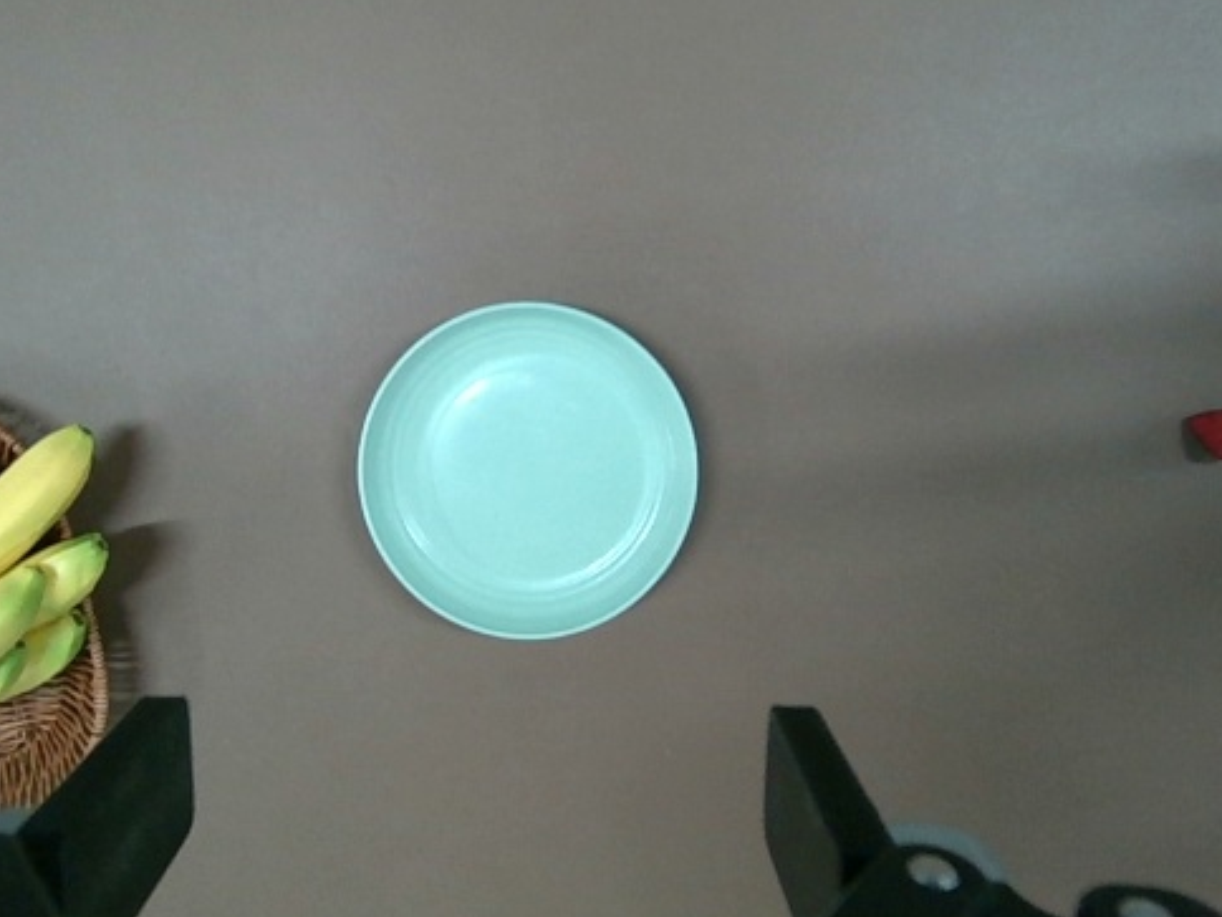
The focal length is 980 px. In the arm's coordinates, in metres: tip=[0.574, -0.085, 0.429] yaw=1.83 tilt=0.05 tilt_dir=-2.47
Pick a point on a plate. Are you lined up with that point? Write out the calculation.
Plate: pixel (526, 466)
Where the gripper would land: (541, 463)
Error right in the image: about -0.010 m
Error up in the image: about -0.002 m
Image right, in the arm's axes = (cos(yaw), sin(yaw)) = (cos(1.83), sin(1.83)) = (-0.256, 0.967)
Image up, in the arm's axes = (-sin(yaw), cos(yaw)) = (-0.967, -0.256)
Move = error right * image right + error up * image up = -0.010 * (-0.256, 0.967) + (-0.002) * (-0.967, -0.256) = (0.004, -0.009) m
Goal = tip + move = (0.574, -0.085) + (0.004, -0.009) = (0.578, -0.094) m
Distance to move = sqrt(0.004^2 + (-0.009)^2) = 0.010 m
Lined up (within 0.02 m)? 0.010 < 0.02, so yes
